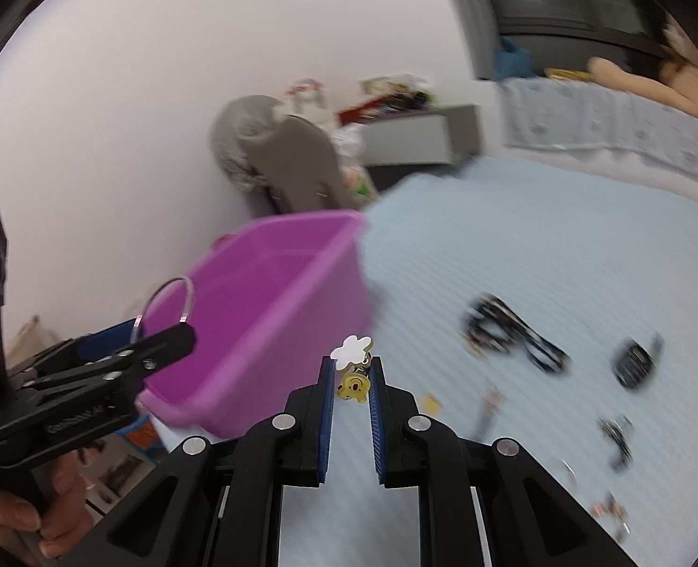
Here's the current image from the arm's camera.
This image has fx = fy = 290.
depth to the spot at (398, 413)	8.2 centimeters
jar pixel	not visible
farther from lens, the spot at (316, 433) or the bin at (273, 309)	the bin at (273, 309)
